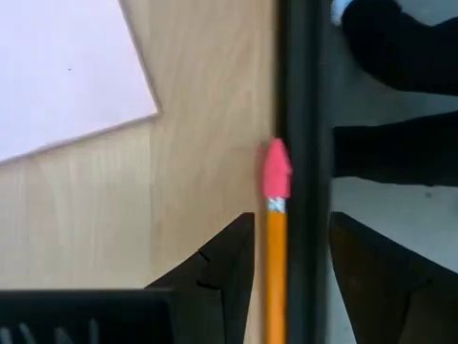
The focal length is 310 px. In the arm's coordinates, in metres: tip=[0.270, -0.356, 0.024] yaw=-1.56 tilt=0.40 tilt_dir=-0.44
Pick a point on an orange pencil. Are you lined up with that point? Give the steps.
Orange pencil: pixel (276, 173)
Where the gripper would land: (279, 222)
Error right in the image ~ -0.001 m
Error up in the image ~ 0.020 m
Image right, in the arm's axes = (cos(yaw), sin(yaw)) = (cos(-1.56), sin(-1.56)) = (0.011, -1.000)
Image up, in the arm's axes = (-sin(yaw), cos(yaw)) = (1.000, 0.011)
Move = error right * image right + error up * image up = -0.001 * (0.011, -1.000) + 0.020 * (1.000, 0.011) = (0.020, 0.001) m
Target = tip + move = (0.270, -0.356) + (0.020, 0.001) = (0.290, -0.355) m
Distance to move = sqrt(0.020**2 + 0.001**2) = 0.02002 m
Lined up (within 0.02 m)? 0.02002 >= 0.02, so no
